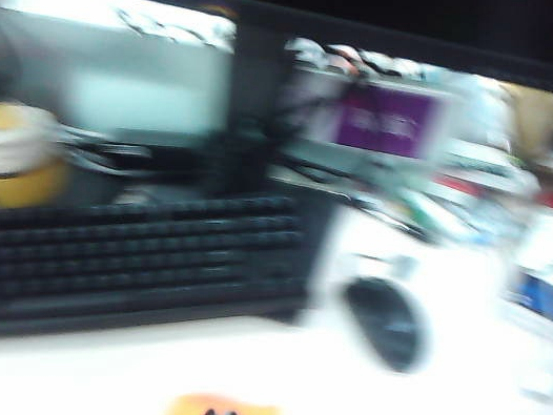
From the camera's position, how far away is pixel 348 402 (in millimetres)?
411

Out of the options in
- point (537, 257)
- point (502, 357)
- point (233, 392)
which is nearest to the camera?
point (233, 392)

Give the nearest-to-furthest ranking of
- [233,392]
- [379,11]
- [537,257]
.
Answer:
[379,11] < [233,392] < [537,257]

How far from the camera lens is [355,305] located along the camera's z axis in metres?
0.464

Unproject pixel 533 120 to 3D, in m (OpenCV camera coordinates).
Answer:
(0.329, -0.111, 0.626)

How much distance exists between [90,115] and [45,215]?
20.8cm

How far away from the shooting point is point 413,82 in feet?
1.729

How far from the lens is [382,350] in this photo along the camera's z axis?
432 mm

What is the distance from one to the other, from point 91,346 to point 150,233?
0.388 feet

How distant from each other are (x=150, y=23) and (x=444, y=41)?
35.7 centimetres

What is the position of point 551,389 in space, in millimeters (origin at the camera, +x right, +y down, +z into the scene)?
(252, 167, 439)

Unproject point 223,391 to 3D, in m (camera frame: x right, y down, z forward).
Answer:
(-0.046, 0.160, 0.408)

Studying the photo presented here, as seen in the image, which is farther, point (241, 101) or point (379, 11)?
point (241, 101)

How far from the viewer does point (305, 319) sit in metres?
0.473

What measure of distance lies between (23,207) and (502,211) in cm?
56.2

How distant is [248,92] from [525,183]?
0.375m

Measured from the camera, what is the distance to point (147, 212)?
493 millimetres

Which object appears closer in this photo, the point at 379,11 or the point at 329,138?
the point at 379,11

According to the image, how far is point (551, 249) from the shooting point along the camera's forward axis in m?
0.550

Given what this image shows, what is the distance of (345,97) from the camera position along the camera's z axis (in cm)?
53.9

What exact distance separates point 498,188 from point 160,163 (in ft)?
1.413

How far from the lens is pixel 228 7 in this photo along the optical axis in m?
0.355
